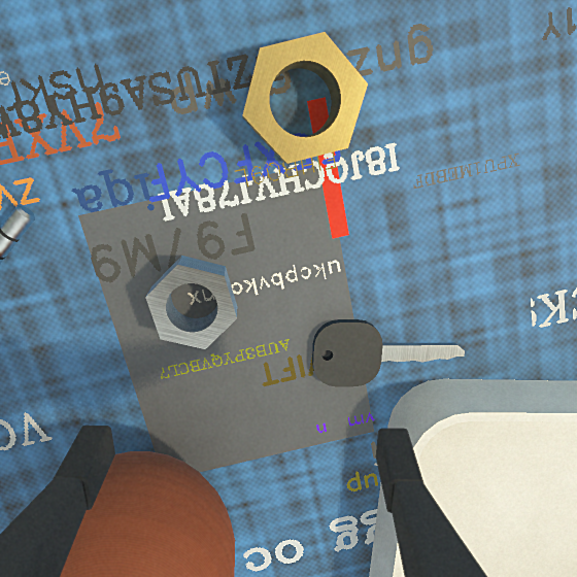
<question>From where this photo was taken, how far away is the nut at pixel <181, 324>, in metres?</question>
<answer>~0.172m</answer>
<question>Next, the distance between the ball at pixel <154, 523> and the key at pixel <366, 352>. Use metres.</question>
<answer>~0.089m</answer>
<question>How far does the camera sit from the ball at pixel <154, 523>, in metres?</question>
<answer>~0.145m</answer>
